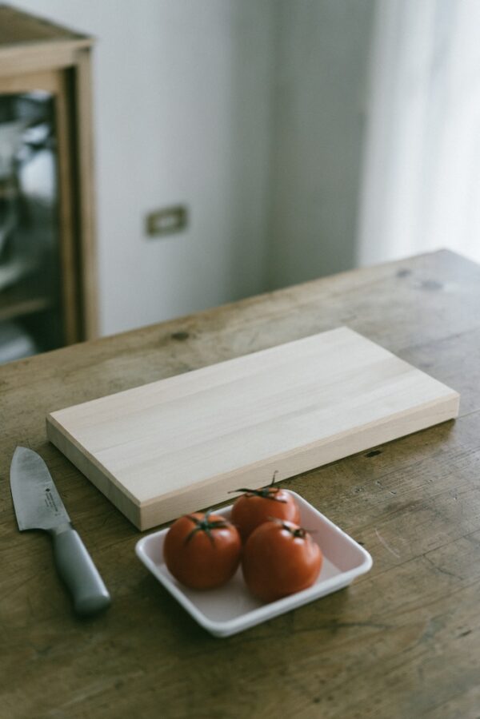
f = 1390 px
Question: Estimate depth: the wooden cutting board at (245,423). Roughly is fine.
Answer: 1.4 m

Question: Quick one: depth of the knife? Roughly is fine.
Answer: 1.2 m

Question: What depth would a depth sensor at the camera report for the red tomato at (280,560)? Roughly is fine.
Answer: 1.1 m

